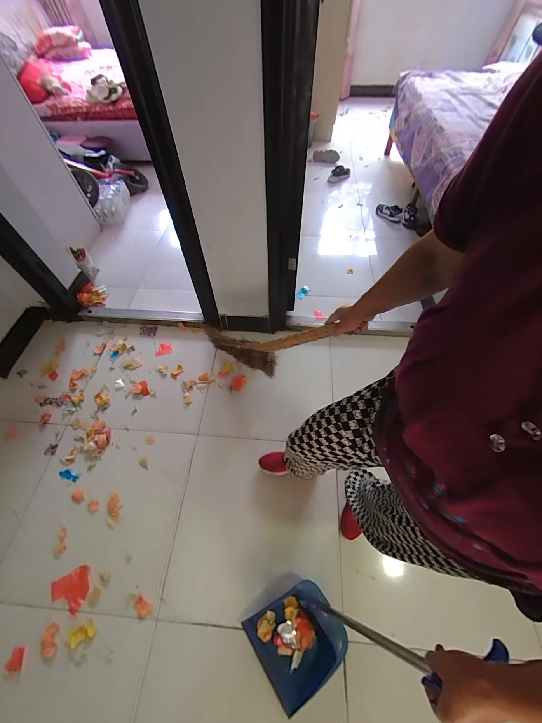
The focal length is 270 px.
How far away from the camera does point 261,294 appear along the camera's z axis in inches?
55.83

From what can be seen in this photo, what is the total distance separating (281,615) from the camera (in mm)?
898

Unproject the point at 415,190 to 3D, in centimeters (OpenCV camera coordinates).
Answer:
(123.4, -146.8, 229.9)

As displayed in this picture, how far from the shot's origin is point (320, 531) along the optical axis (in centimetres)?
105.1

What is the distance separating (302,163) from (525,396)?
3.835ft

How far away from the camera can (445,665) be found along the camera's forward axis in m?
0.363

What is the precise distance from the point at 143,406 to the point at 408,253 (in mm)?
1294

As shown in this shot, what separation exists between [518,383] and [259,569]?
1092 mm

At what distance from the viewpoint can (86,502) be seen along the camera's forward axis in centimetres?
110.6

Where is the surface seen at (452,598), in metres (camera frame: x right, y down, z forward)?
(0.576, 0.748, 0.882)

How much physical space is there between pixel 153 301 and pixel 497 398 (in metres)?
1.827

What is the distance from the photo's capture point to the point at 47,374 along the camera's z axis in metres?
1.430

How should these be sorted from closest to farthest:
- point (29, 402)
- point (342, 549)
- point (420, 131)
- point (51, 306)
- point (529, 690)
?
point (529, 690) → point (342, 549) → point (29, 402) → point (51, 306) → point (420, 131)

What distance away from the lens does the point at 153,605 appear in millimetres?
944

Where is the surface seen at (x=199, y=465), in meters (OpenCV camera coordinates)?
(-0.312, 0.447, 1.190)

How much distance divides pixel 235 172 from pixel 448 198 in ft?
3.303

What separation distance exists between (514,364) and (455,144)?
84.97 inches

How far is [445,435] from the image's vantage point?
0.232m

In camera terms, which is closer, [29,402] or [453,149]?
[29,402]

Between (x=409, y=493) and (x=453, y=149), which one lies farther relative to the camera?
(x=453, y=149)

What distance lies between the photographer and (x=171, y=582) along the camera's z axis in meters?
0.972

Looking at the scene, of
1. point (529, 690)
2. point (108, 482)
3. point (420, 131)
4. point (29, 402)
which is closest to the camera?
point (529, 690)

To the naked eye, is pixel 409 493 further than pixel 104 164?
No
